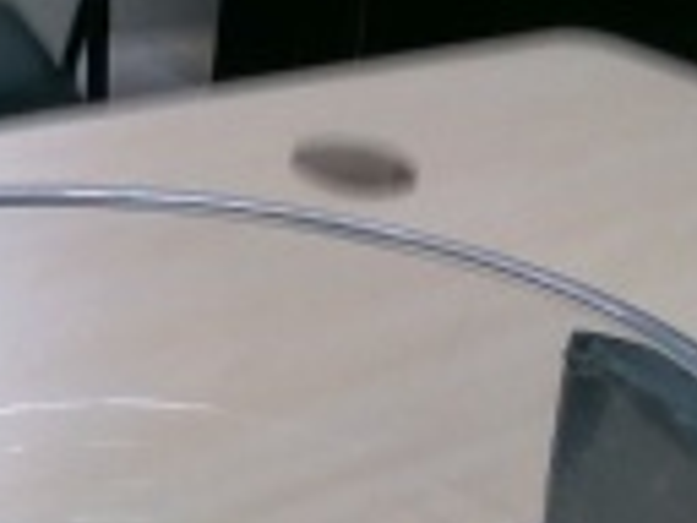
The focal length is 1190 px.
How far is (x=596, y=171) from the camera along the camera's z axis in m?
0.51

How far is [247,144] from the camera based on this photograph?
478 mm

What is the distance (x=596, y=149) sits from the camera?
0.53 meters

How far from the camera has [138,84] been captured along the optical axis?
68.11 inches

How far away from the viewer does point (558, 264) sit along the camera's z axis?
0.43 metres

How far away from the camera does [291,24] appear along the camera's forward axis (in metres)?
1.56

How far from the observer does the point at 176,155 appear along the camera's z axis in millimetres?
455
